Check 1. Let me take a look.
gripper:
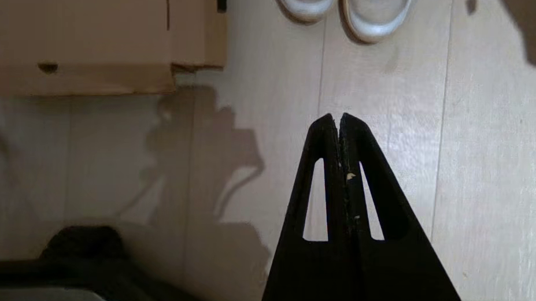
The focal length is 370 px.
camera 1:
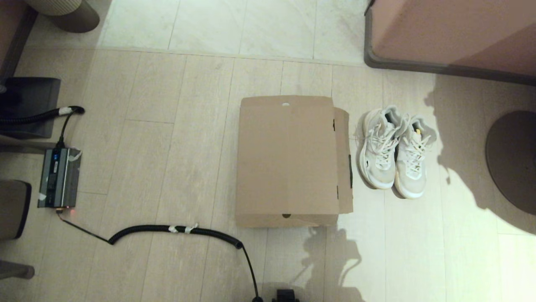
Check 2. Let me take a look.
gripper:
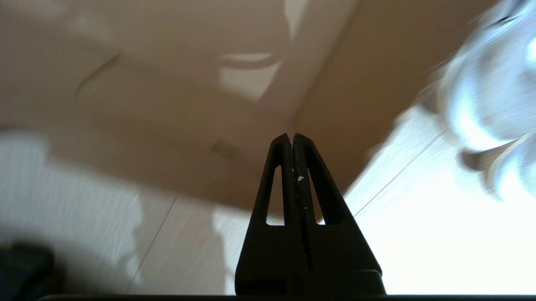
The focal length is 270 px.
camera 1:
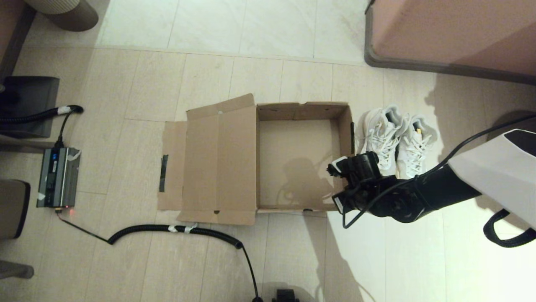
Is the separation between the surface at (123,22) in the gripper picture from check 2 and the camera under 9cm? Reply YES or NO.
NO
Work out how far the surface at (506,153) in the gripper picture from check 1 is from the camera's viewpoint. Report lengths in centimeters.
About 59.8cm from the camera.
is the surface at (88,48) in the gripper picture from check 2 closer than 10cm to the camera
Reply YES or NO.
NO
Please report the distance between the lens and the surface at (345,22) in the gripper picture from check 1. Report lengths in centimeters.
Roughly 61.0cm.
